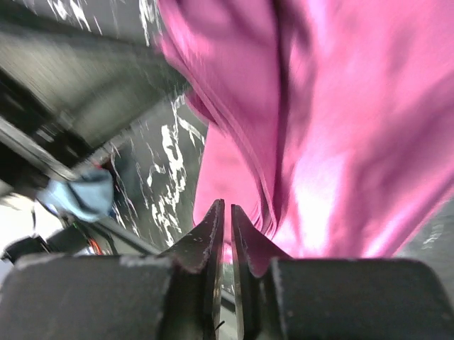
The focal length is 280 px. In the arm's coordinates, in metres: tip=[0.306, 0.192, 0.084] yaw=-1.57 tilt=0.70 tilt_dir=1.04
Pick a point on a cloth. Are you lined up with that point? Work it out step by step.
Cloth: at (325, 95)
Spot straight below the gripper: (269, 172)
Error right in the picture: about 0.022 m
Error up in the picture: about 0.048 m
Picture right, in the arm's axes = (cos(yaw), sin(yaw)) = (cos(-1.57), sin(-1.57)) = (0.001, -1.000)
Picture up, in the arm's axes = (-sin(yaw), cos(yaw)) = (1.000, 0.001)
Move = error right * picture right + error up * picture up = 0.022 * (0.001, -1.000) + 0.048 * (1.000, 0.001) = (0.048, -0.022) m
Target = tip + move = (0.306, 0.192) + (0.048, -0.022) = (0.354, 0.170) m
Length of the move = sqrt(0.048^2 + (-0.022)^2) = 0.053 m
Lined up (within 0.02 m)? 0.053 >= 0.02, so no
